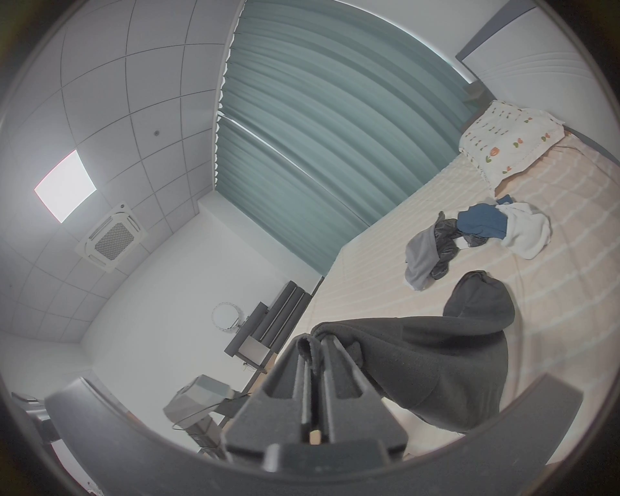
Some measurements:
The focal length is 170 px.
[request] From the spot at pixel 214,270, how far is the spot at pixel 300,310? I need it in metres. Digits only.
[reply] 1.77
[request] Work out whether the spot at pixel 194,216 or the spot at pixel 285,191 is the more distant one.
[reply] spot at pixel 194,216
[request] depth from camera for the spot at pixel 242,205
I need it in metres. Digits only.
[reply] 3.00
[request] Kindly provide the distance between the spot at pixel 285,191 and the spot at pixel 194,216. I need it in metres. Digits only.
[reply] 2.22
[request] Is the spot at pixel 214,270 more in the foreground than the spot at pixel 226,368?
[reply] No.
